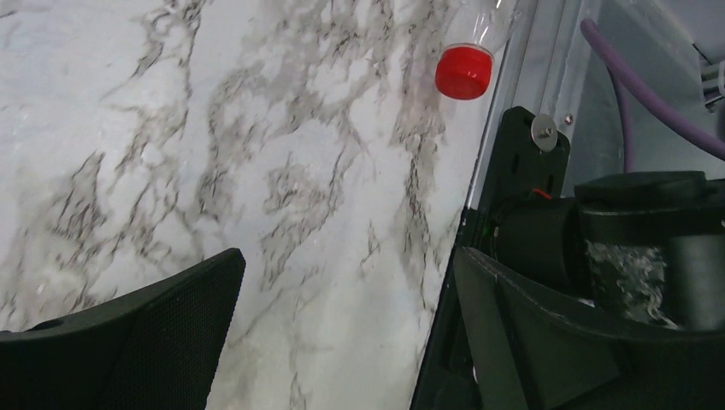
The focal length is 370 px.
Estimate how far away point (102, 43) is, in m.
0.169
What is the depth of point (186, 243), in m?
0.182
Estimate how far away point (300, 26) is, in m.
0.212
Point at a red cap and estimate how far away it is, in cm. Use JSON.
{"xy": [464, 68], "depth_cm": 20.9}
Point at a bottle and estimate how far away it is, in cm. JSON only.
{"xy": [484, 17], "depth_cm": 27.6}
